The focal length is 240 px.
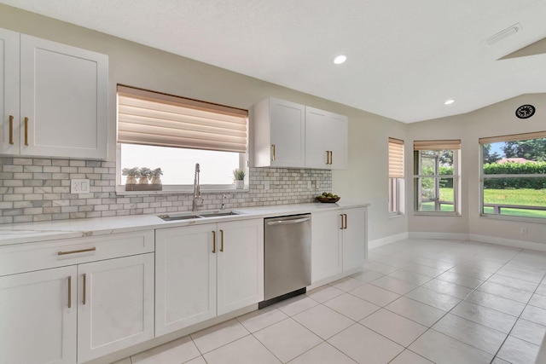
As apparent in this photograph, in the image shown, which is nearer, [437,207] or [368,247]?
[368,247]

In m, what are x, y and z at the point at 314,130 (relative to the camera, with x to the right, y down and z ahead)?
(0.55, -0.70, 3.20)

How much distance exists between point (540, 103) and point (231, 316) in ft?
20.0

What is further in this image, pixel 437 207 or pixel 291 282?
pixel 437 207

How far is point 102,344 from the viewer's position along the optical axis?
1.59 m

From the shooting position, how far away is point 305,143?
3117 millimetres

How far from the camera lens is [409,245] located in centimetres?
468

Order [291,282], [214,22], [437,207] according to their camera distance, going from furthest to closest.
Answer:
[437,207]
[291,282]
[214,22]

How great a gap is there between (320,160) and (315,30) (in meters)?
1.55

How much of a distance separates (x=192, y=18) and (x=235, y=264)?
218cm

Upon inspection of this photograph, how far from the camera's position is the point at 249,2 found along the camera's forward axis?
1916mm

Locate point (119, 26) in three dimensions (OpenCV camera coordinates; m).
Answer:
(-1.34, -1.35, 2.07)

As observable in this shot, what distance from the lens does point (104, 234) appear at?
1.58 metres

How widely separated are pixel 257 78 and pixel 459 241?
522 centimetres

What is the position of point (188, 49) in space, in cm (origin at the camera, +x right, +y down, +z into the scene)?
(-86, -135, 242)

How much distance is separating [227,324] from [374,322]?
1.32 meters

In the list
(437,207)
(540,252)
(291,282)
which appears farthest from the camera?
(437,207)

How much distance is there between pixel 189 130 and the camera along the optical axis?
264cm

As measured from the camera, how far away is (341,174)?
4.07 meters

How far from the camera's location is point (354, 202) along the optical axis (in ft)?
12.0

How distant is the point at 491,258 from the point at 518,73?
9.48 ft

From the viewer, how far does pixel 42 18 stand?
191cm
